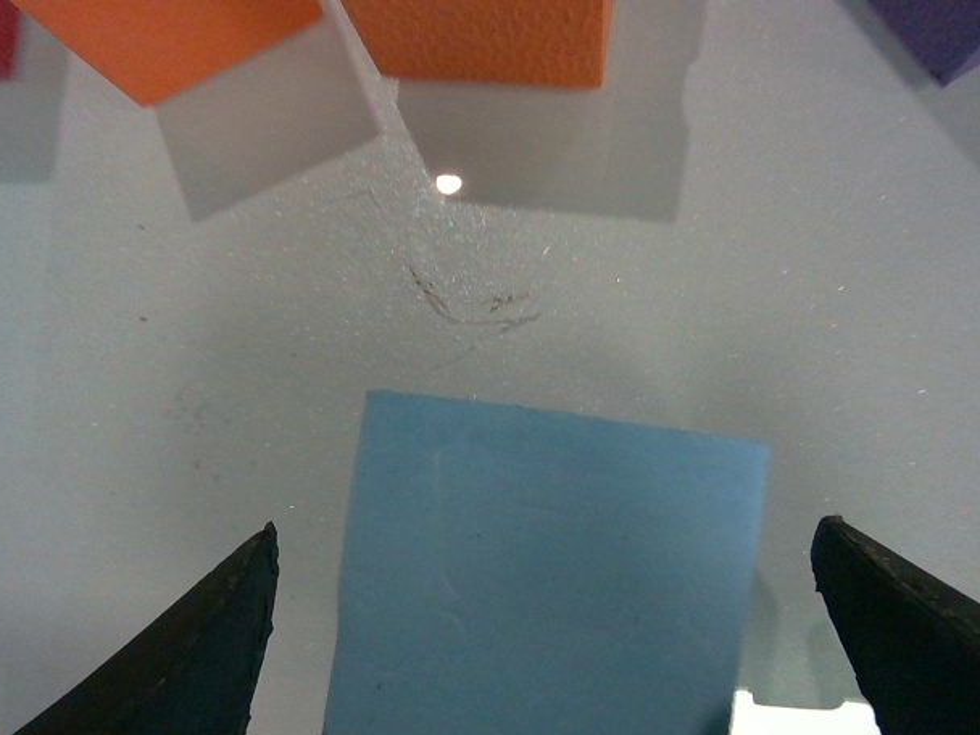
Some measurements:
- Tell me whether the block at (x=502, y=41) is above or below the gripper axis in the wrist view, and how far. Tell me briefly.
- 0.067 metres up.
- Tool tip moves 0.07 metres along its heading. Still short of the block at (x=502, y=41) afterwards?
- Yes
